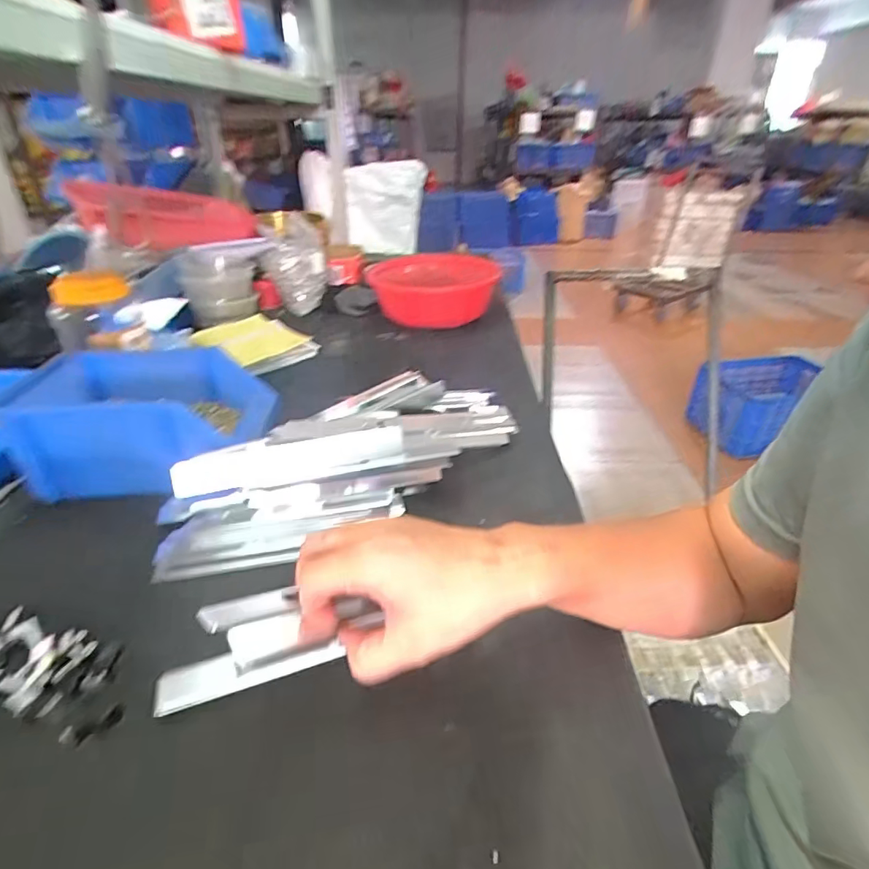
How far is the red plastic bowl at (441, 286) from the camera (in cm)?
105.3
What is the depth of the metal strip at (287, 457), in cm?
48.1
